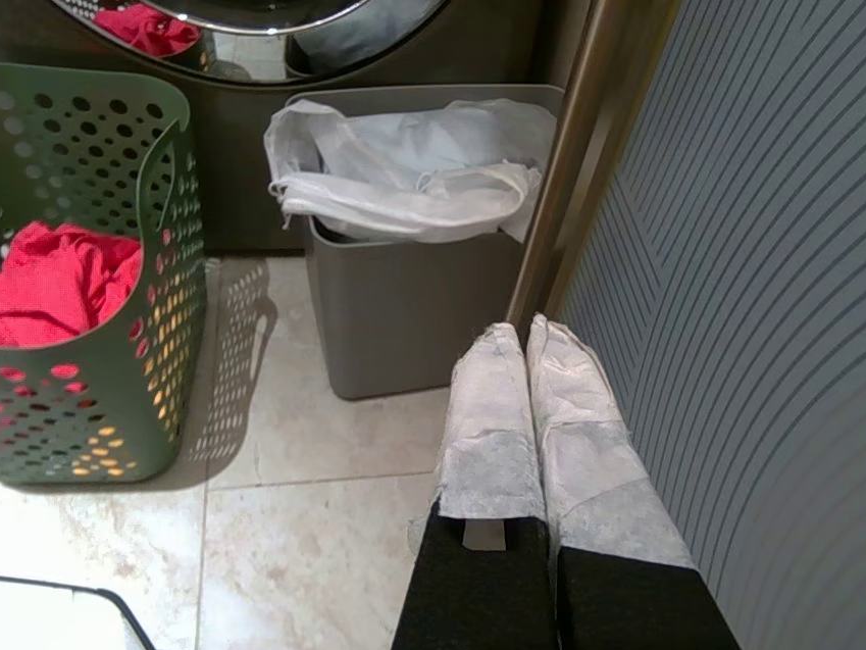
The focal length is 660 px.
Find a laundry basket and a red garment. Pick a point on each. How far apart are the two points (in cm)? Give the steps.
Laundry basket: at (15, 144), depth ≈ 75.1 cm
Red garment: at (56, 292), depth ≈ 65.1 cm
Difference in the image plane ≈ 21.2 cm
Depth difference = 75.1 - 65.1 = 10.0 cm
Total distance = sqrt(difference in the image plane^2 + depth difference^2) = sqrt(21.2^2 + 10.0^2) = 23.4 cm
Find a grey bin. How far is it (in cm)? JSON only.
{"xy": [410, 297], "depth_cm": 71.5}
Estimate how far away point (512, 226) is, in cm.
61.4
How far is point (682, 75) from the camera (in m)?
0.422
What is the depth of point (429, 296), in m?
0.724
